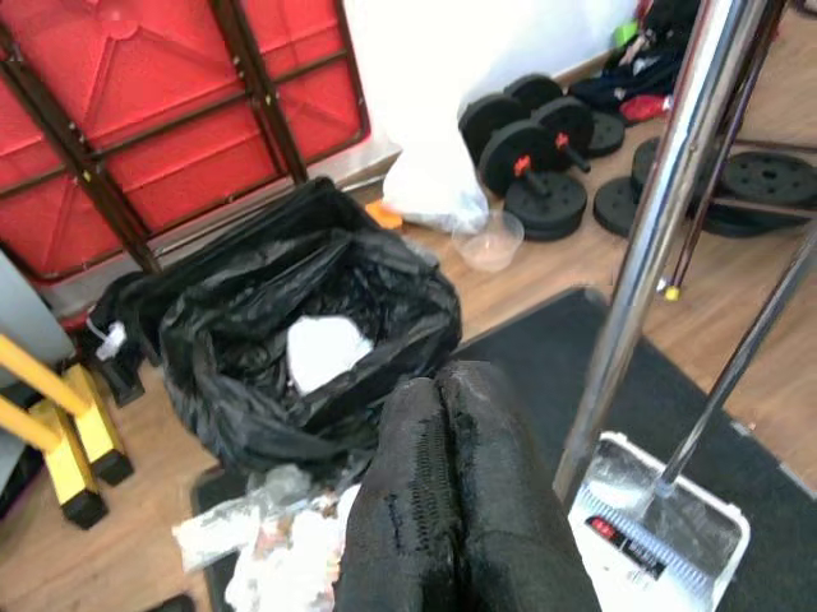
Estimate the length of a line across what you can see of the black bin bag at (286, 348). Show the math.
Actual size ~ 45.9 cm
Edges: (179, 415), (427, 262)
Size in pixels = sqrt((427 - 179)**2 + (415 - 262)**2) = 291 px
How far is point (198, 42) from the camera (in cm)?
93.0
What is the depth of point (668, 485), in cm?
72.9
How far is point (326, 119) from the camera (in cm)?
115.1
